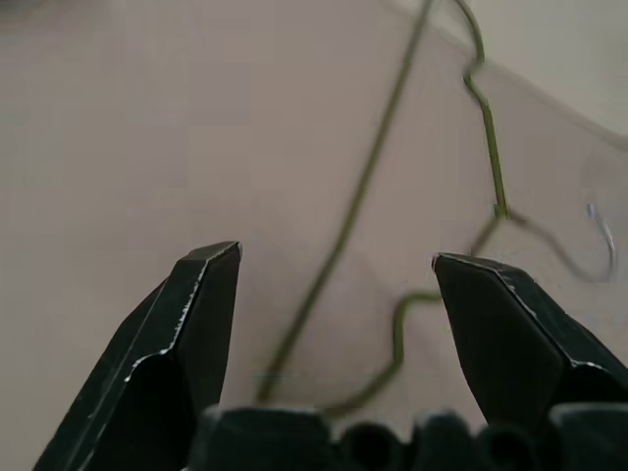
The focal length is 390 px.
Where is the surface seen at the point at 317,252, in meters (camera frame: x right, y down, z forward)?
(0.003, 0.007, 0.158)

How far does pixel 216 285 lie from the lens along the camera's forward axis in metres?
0.076

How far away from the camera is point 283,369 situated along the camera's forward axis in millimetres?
132

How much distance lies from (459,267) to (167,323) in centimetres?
6.3

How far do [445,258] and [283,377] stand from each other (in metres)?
0.070

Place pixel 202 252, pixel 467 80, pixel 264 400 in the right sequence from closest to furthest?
pixel 202 252 → pixel 264 400 → pixel 467 80

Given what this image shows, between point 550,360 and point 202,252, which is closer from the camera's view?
point 550,360

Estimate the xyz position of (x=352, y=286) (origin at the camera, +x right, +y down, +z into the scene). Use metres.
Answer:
(0.018, 0.021, 0.158)

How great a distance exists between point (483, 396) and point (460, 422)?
0.024 metres

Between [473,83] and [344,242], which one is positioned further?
[473,83]

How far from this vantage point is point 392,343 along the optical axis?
15.2cm

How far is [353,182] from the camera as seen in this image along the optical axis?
0.594 ft

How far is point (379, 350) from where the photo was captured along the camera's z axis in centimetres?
14.9

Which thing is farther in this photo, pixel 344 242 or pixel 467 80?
pixel 467 80

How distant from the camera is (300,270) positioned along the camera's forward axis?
151 mm

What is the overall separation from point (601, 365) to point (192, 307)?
2.52 inches

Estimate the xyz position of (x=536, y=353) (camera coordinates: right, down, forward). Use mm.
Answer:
(37, 19, 62)

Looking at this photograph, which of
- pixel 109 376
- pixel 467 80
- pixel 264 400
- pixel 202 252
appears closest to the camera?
pixel 109 376

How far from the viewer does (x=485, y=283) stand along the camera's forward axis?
7.7 cm

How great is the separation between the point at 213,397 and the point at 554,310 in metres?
0.063

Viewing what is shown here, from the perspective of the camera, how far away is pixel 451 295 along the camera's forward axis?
93mm

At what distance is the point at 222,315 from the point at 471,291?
53 mm

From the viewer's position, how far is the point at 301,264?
0.152 m
